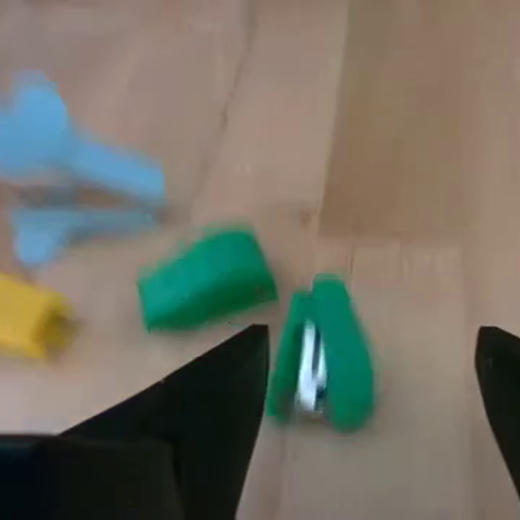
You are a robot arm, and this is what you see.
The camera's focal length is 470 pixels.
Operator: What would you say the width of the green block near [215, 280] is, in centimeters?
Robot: 2.3 cm
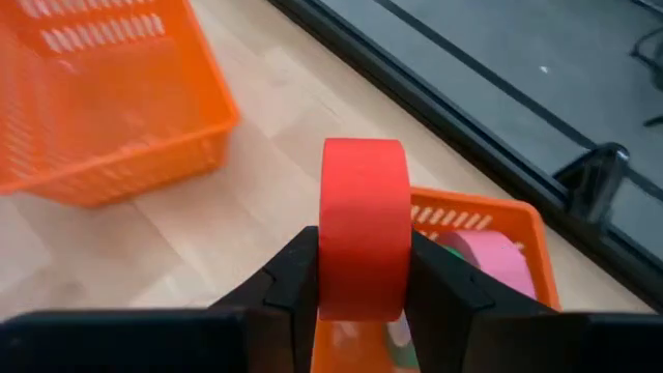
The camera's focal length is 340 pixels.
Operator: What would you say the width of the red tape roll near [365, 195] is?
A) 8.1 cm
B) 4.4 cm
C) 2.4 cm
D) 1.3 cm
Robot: C) 2.4 cm
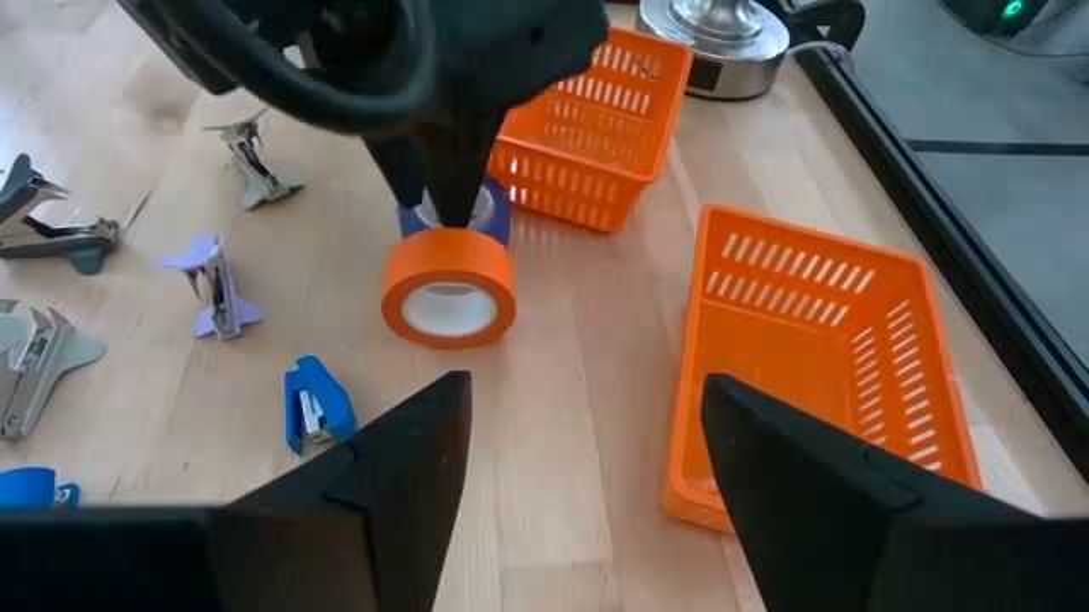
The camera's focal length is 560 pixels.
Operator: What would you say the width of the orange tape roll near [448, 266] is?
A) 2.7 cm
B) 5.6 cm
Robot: B) 5.6 cm
